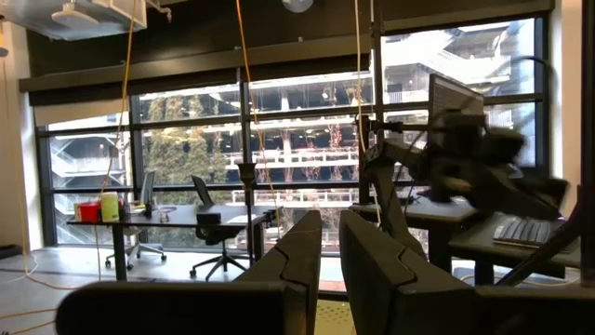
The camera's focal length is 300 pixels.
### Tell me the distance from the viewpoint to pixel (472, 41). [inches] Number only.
124.3

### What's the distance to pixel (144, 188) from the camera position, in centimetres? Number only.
345.2

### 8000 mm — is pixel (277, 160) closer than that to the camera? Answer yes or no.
yes

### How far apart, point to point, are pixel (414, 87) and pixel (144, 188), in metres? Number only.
3.256

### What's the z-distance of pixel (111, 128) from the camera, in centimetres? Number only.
395.0

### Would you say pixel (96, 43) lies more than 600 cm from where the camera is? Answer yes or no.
no

